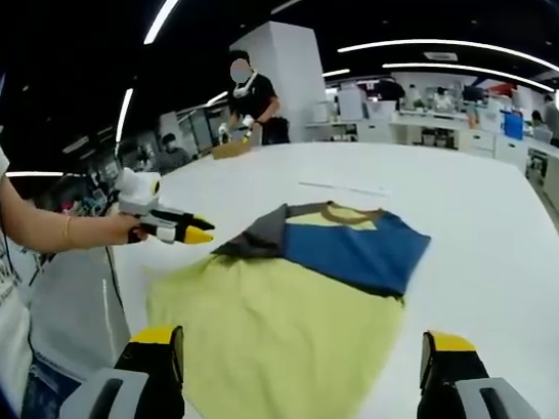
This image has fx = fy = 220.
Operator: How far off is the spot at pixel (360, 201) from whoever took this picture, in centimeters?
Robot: 45.9 cm
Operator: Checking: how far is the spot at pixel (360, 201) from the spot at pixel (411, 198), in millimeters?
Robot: 118 mm
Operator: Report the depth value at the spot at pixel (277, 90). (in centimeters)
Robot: 269.0 cm
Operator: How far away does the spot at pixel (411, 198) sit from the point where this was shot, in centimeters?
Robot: 42.1 cm
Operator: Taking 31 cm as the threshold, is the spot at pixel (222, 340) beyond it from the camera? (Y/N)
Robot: N
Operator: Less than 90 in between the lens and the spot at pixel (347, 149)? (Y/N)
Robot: Y
